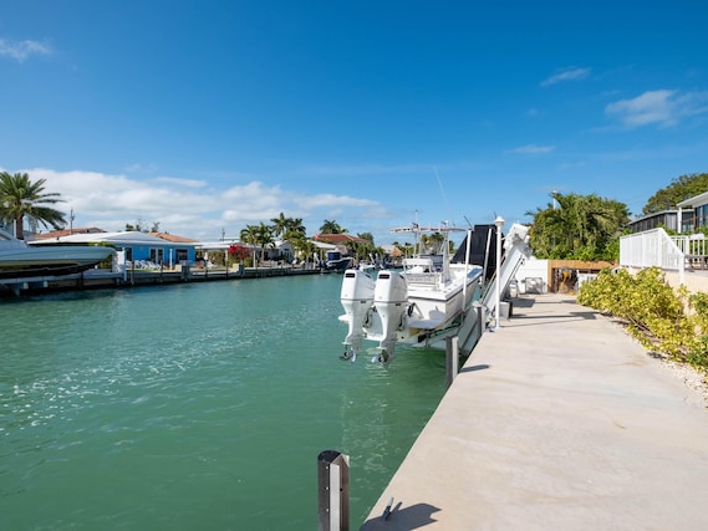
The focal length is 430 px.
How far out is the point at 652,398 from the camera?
17.9ft

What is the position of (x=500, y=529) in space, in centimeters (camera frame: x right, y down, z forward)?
(100, 179, 286)

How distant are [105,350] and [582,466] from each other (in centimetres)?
1384

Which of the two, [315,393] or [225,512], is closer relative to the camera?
[225,512]

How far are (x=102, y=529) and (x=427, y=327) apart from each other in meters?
6.56

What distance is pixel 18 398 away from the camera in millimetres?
9005

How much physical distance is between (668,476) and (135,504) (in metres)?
5.71

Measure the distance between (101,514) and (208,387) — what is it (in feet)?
15.3

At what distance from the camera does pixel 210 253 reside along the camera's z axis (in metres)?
70.4

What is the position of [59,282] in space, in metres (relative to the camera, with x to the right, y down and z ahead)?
(-22.02, 1.32, 32.52)

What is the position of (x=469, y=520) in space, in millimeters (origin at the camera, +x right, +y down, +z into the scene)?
(812, 1787, 2959)

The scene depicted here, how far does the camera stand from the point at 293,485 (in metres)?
5.59

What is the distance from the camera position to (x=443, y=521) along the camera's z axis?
9.69 ft

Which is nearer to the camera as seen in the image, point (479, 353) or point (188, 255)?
point (479, 353)

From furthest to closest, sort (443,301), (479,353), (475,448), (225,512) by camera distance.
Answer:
(443,301)
(479,353)
(225,512)
(475,448)

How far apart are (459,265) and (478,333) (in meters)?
3.98

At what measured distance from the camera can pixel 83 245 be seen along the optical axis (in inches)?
1383

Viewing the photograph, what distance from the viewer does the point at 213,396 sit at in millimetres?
9142

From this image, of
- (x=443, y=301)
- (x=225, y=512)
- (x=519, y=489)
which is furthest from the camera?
(x=443, y=301)

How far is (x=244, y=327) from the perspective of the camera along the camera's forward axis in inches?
707

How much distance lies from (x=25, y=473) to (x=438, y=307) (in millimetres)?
7782

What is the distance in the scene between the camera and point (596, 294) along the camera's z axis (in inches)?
507
